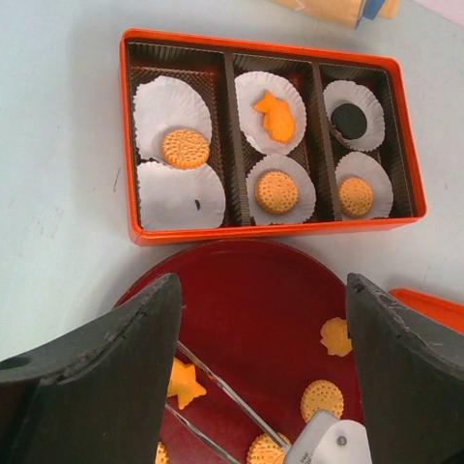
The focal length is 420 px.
I want to know the distance between the gripper fingertips and the orange box at [206, 60]. Tell me briefly.
About 35.9 centimetres.
I want to know the distance between the gripper fingertips and the round tan cookie at [187, 149]. Tell me briefly.
About 30.1 centimetres.
I want to know the distance between the gripper fingertips and the dark red plate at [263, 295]. Tell me briefly.
About 29.4 centimetres.
